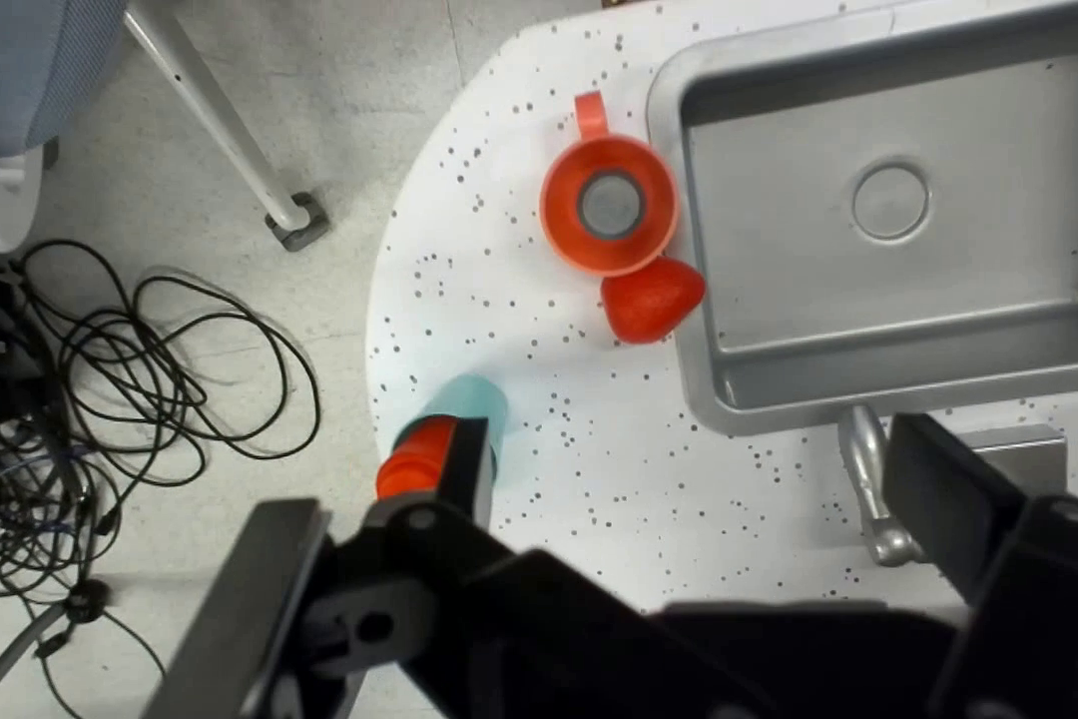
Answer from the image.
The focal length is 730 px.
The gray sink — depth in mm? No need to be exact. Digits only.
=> 395
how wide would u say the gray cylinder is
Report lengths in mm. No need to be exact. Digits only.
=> 26
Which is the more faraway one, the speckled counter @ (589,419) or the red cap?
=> speckled counter
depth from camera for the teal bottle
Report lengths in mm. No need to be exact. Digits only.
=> 364
